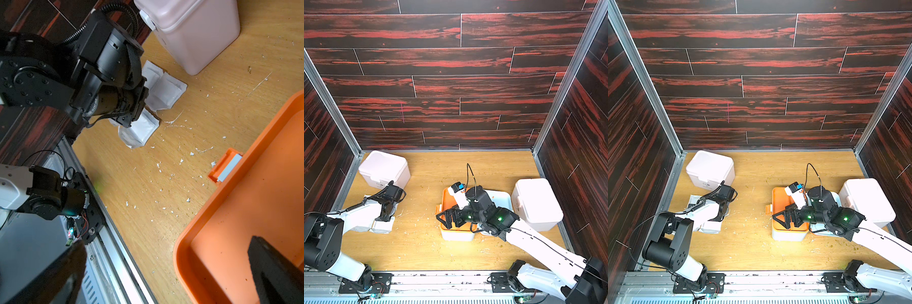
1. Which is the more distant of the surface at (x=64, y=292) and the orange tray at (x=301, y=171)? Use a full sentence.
Of the surface at (x=64, y=292) and the orange tray at (x=301, y=171), the one sitting further away is the orange tray at (x=301, y=171).
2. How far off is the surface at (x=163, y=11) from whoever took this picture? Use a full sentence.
The camera is separated from the surface at (x=163, y=11) by 29.8 cm.
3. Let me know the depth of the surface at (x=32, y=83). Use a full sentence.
Seen from the camera, the surface at (x=32, y=83) lies at a depth of 20.1 cm.
